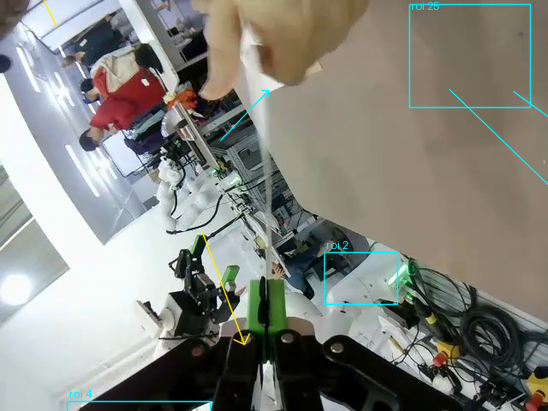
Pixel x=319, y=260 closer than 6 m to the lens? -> yes
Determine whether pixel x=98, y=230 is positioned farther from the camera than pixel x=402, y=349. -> yes
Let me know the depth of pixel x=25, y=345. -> 2.82 m
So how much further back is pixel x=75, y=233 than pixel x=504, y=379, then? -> 2.64 m
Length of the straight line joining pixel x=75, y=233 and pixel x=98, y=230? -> 0.38 m
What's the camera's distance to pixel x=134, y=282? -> 3.35 m
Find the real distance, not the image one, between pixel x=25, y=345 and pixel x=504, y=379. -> 4.63 m
